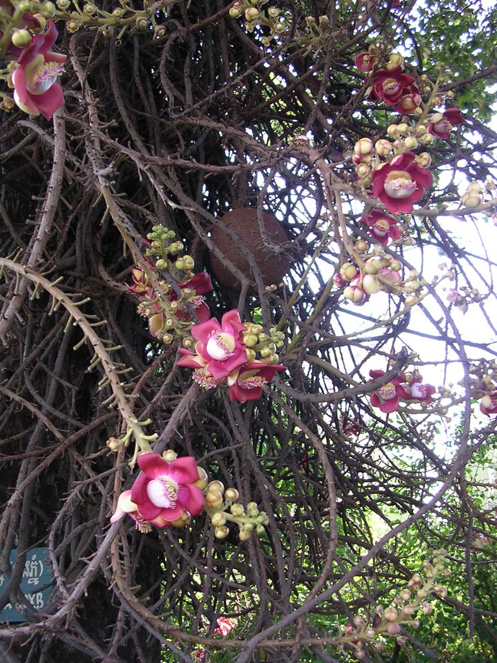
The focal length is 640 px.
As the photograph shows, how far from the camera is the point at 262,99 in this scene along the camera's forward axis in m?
1.35

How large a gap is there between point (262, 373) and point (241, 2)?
0.49m

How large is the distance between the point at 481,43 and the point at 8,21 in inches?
41.2

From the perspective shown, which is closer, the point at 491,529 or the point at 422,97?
the point at 422,97

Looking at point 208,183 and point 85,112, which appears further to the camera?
point 208,183

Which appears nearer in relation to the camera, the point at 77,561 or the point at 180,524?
the point at 180,524

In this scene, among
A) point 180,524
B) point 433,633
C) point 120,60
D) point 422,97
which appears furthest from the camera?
point 433,633

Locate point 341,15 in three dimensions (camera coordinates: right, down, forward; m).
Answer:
(0.18, -0.63, 1.27)

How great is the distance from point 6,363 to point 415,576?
80 centimetres

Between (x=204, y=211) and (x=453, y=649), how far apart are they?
1.71 metres

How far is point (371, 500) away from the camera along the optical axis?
3.95 ft

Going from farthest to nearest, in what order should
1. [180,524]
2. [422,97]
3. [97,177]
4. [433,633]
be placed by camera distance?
[433,633] → [422,97] → [97,177] → [180,524]

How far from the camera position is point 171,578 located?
100 centimetres

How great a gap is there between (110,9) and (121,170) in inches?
11.1

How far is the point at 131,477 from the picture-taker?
0.81 m

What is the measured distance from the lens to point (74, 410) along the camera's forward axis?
110cm

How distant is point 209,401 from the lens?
3.80 ft

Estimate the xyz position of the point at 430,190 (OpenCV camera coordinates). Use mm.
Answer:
(342, -264, 1208)

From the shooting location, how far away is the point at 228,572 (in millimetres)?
1257

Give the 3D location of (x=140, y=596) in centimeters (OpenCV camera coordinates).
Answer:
(-18, 43, 105)

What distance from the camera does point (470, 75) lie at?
1.20 m

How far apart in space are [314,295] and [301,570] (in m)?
0.53

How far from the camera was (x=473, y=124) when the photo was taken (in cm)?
117
